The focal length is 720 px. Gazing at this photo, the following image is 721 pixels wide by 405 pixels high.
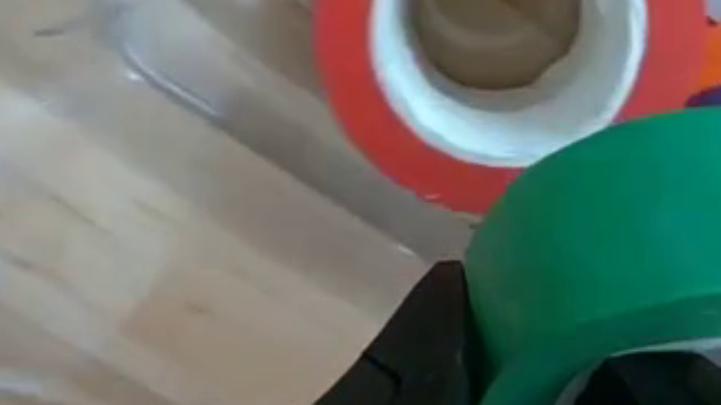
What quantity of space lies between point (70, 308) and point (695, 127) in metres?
0.174

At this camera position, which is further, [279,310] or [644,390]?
[279,310]

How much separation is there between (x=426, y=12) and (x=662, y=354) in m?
0.102

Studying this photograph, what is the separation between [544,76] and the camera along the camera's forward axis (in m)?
0.148

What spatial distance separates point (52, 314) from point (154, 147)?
59 mm

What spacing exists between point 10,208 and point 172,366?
59mm

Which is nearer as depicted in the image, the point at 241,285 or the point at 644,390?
the point at 644,390

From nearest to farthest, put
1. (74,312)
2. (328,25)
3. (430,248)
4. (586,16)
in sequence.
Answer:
(328,25), (586,16), (430,248), (74,312)

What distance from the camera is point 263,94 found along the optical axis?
0.171m

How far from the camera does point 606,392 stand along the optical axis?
7.2cm

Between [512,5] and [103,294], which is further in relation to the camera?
[103,294]

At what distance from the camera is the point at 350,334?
0.194 m

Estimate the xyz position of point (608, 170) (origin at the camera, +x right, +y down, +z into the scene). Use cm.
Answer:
(2.7, -0.4, 7.7)

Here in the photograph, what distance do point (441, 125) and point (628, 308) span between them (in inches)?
2.12

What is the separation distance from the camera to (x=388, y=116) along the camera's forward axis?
111mm

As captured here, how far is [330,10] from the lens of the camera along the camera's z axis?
4.22 inches

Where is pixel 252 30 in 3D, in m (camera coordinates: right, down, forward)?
(-0.024, -0.039, 0.165)

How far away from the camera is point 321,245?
18.5 centimetres

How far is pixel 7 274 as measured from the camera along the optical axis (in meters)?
0.201

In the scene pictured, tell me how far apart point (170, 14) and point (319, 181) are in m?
0.051

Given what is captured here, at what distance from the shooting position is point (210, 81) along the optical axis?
0.171 m

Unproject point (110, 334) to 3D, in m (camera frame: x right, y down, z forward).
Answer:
(-0.066, 0.035, 0.204)

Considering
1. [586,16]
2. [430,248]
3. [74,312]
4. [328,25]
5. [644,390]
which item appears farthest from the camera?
[74,312]
